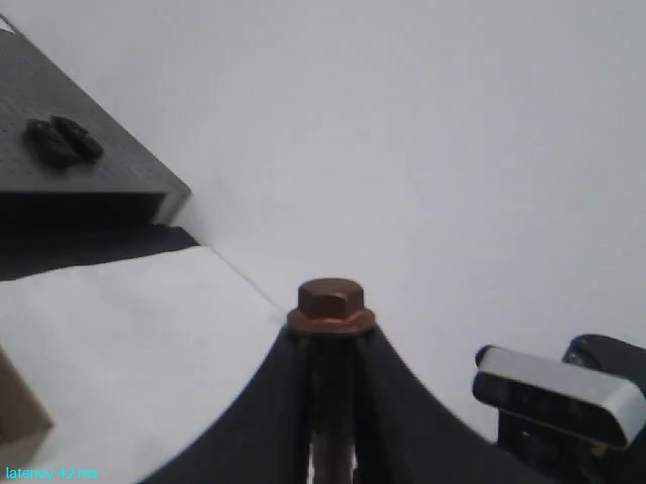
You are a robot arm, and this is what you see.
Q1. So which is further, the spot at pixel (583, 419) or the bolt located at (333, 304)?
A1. the spot at pixel (583, 419)

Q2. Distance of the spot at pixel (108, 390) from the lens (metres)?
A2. 0.521 m

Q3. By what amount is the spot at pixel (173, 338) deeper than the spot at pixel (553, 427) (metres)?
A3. 0.408 m

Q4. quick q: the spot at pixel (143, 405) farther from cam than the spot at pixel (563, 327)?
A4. nope

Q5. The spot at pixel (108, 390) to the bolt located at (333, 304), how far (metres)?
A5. 0.494 m

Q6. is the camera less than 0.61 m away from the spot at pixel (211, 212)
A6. nope

